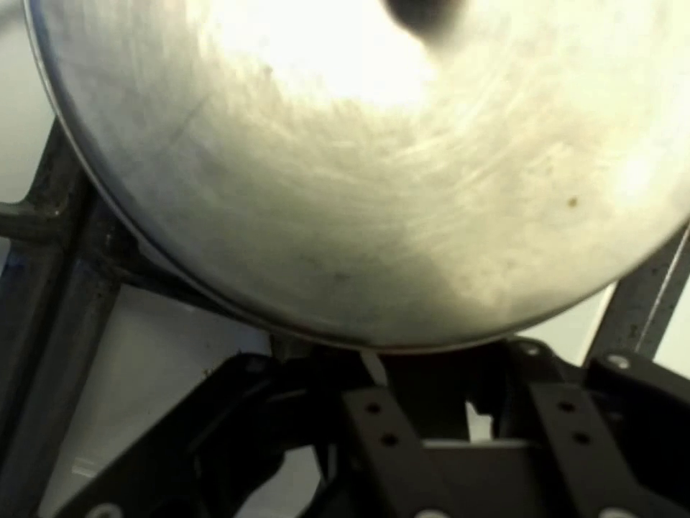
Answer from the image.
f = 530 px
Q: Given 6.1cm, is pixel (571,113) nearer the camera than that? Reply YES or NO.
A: NO
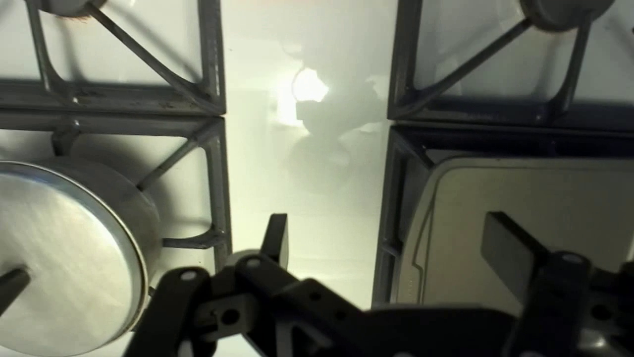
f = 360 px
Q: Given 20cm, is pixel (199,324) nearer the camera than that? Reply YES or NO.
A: YES
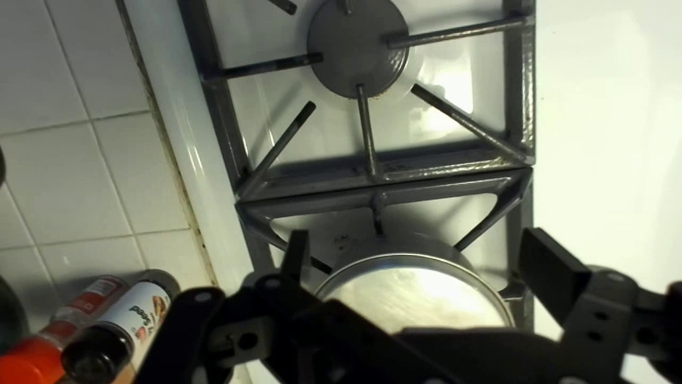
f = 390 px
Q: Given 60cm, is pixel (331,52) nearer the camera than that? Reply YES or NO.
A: YES
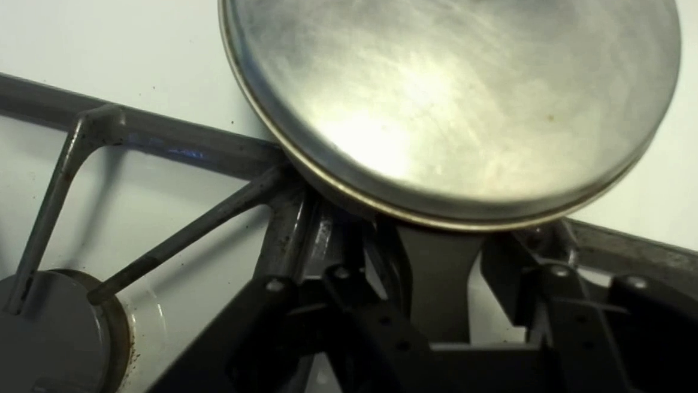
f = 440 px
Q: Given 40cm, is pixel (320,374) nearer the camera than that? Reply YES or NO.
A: YES
